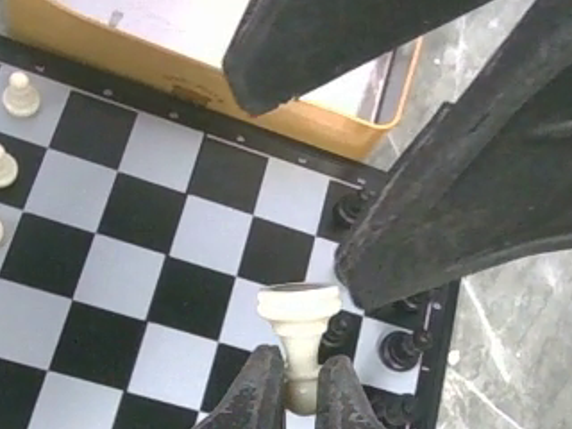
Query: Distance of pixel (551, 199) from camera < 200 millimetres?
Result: yes
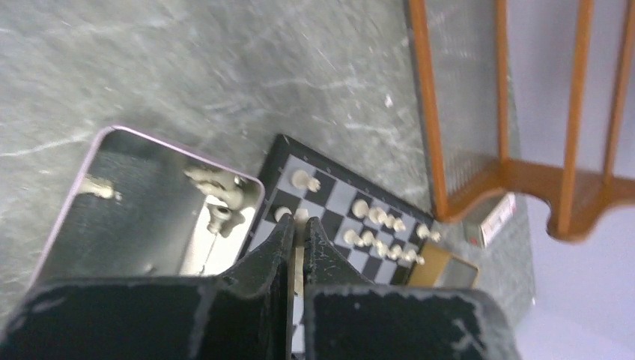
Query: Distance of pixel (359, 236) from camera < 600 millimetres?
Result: yes
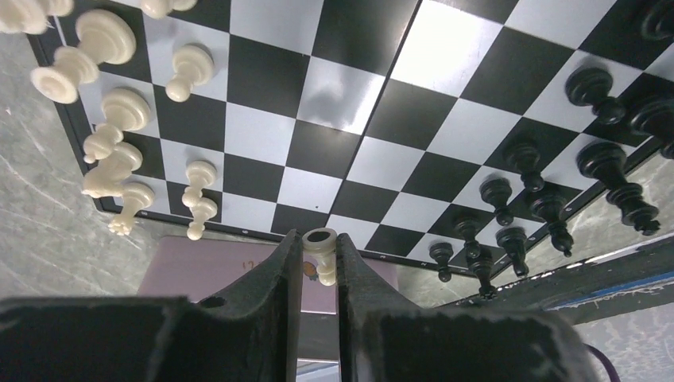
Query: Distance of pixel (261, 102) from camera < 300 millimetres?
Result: yes
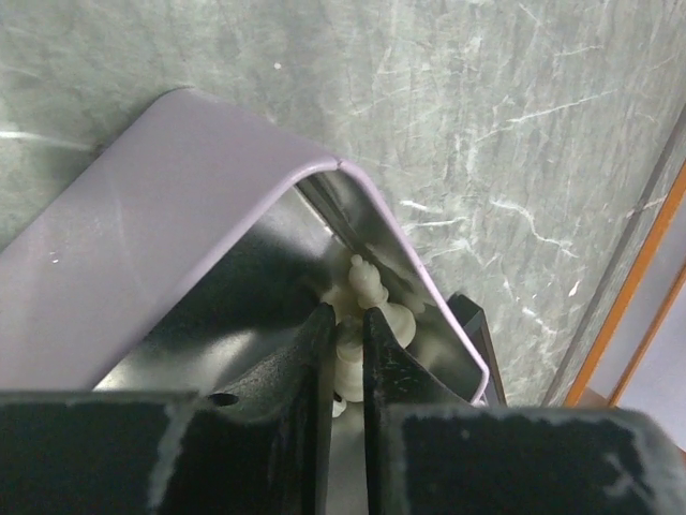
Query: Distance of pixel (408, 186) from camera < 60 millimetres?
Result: no
